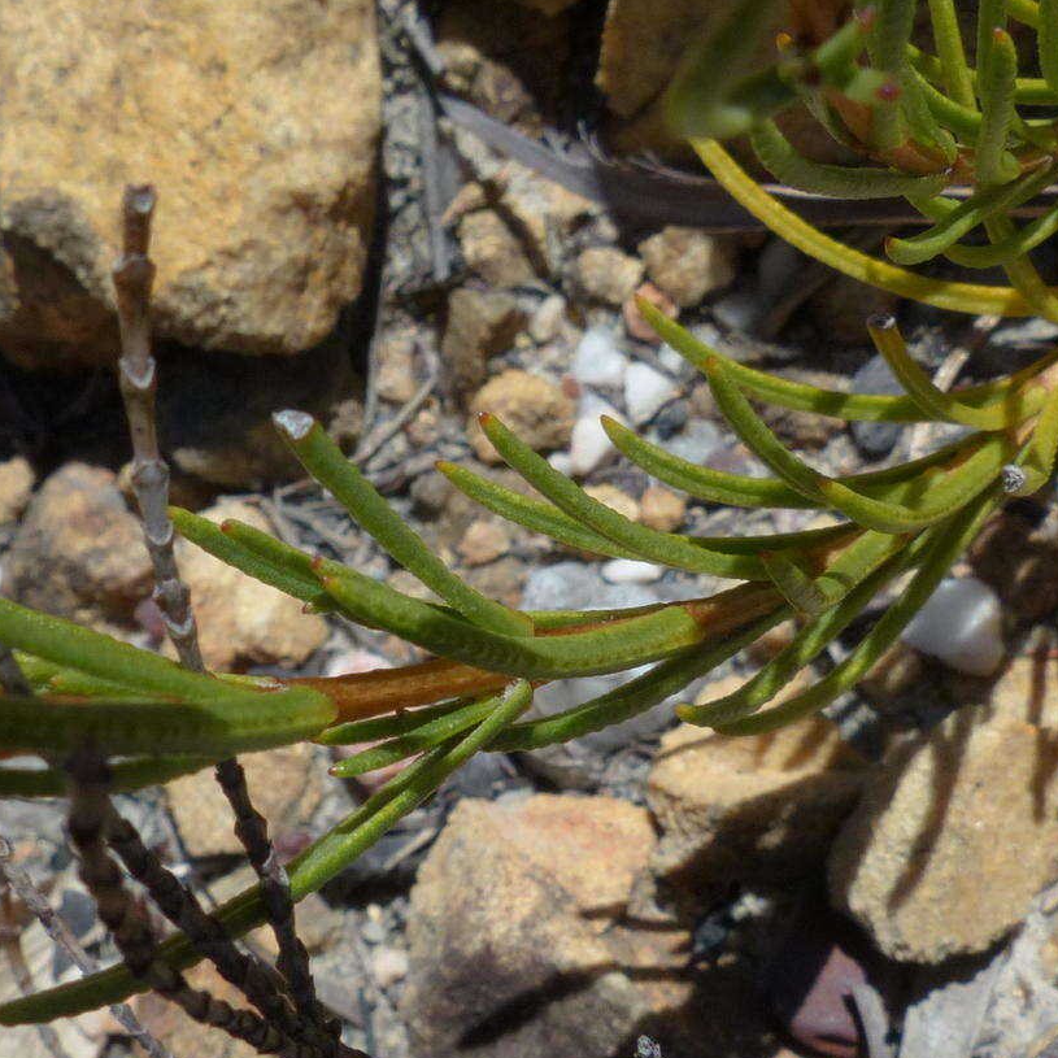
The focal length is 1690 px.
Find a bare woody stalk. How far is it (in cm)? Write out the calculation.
Location: (175, 582)
Edge pixels: (120, 199), (295, 1005)
Size in the image = sqrt((295 - 120)^2 + (1005 - 199)^2) = 825 px
Actual size ≈ 7.5 cm
Distance = focal length * actual size / size in the image = 1690 * 7.5 / 825 = 15.4 cm
